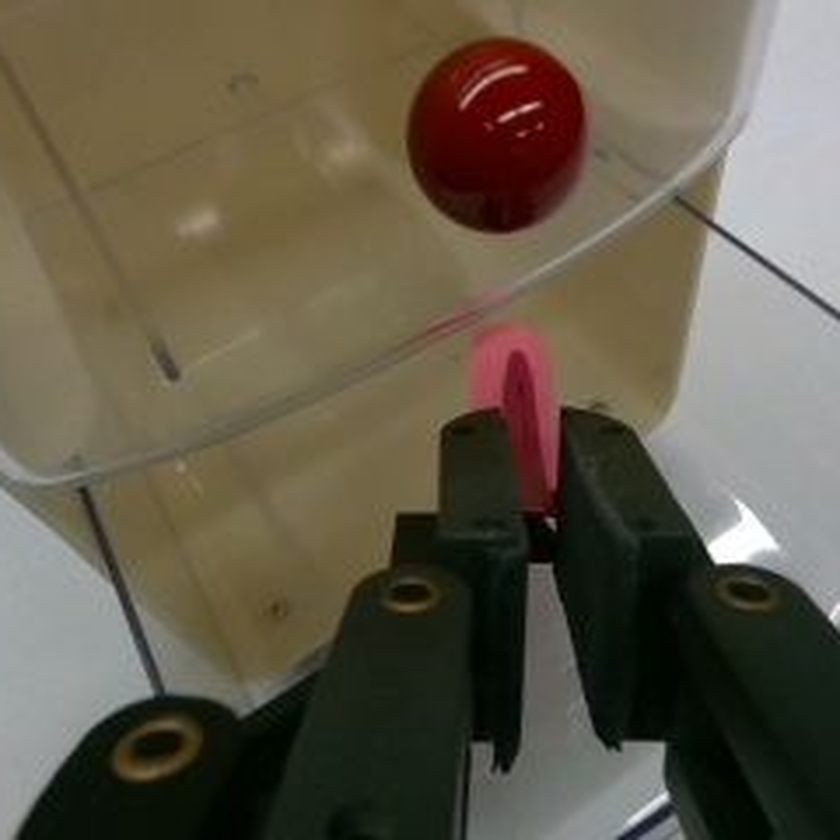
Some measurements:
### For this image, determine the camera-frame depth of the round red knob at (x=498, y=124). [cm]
7

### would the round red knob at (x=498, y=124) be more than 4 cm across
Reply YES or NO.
NO

